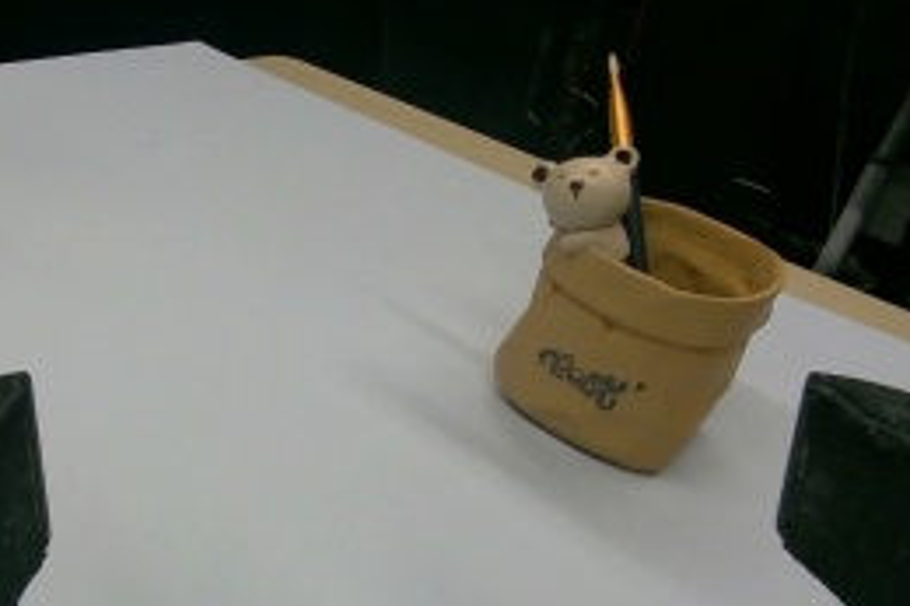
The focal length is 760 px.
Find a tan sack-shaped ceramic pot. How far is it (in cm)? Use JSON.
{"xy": [621, 348], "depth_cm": 25.4}
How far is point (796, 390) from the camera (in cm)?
33.1
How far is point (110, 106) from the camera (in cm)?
53.3
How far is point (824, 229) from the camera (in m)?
1.776
